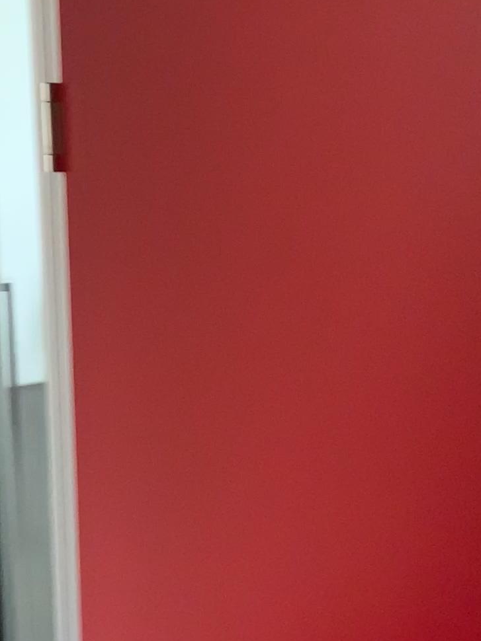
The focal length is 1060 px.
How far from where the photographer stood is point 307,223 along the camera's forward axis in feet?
3.29

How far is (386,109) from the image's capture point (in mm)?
903

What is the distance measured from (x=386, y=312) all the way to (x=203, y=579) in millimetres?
517

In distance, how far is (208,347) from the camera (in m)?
1.19

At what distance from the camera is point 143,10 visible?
124 centimetres

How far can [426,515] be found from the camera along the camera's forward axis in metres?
0.93

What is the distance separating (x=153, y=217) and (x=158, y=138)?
0.31 feet

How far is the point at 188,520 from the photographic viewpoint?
1.31m

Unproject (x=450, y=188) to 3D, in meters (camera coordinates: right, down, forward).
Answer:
(0.16, -0.10, 0.85)

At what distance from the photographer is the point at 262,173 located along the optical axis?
1.06 m

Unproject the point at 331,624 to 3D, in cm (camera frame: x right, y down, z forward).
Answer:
(9, 30, 106)

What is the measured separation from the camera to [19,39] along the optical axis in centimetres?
183

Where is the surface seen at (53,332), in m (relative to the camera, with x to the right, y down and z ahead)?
(-0.33, 0.02, 1.84)

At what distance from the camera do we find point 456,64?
2.74ft
